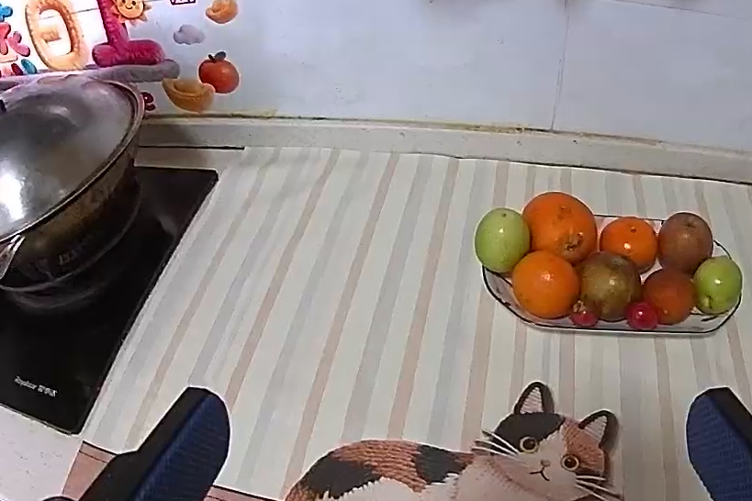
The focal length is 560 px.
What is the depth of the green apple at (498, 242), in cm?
53.2
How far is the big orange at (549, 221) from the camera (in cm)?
56.0
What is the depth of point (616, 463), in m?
0.437
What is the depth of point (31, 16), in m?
0.633
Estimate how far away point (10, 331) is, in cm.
50.8
